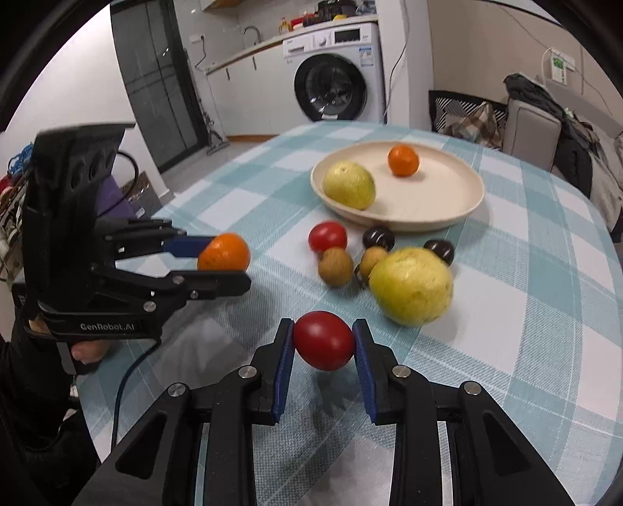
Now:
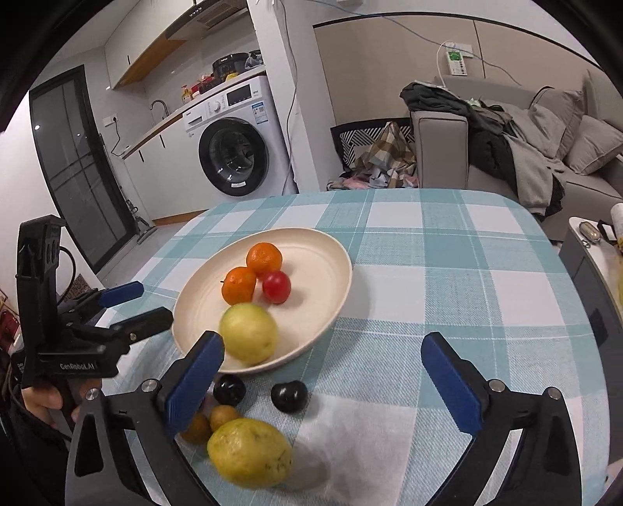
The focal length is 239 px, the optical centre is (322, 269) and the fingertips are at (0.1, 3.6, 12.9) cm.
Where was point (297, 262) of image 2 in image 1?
[429, 172]
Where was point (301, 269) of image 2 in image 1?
[434, 177]
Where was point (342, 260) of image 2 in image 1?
[472, 178]
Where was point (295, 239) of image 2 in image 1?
[426, 156]
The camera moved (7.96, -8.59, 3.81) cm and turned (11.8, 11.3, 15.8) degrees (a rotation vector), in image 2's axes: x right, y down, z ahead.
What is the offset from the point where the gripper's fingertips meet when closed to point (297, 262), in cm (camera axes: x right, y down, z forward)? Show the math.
Match in image 1: (429, 172)
Lens distortion: too large to triangulate
Depth by eye ~ 28.0 cm
Right of the camera = (x - centre x) * depth / focal length = (297 - 322) * 28.0 / 239 = -2.9 cm
Down from the camera = (y - centre y) * depth / focal length = (262 - 269) * 28.0 / 239 = -0.8 cm
From the fingertips = (right, down, depth) - fingertips = (-2.9, -0.8, 28.0) - (0.1, 3.6, 12.9) = (-3.0, -4.4, 15.1) cm
Between the fingers? no
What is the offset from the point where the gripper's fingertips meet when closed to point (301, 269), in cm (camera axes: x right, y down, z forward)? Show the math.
Match in image 1: (434, 177)
Lens distortion: too large to triangulate
Depth by eye ~ 26.8 cm
Right of the camera = (x - centre x) * depth / focal length = (301 - 322) * 26.8 / 239 = -2.4 cm
Down from the camera = (y - centre y) * depth / focal length = (269 - 269) * 26.8 / 239 = 0.0 cm
From the fingertips = (right, down, depth) - fingertips = (-2.4, 0.0, 26.8) - (0.1, 3.6, 12.9) = (-2.5, -3.6, 13.9) cm
Between the fingers? no
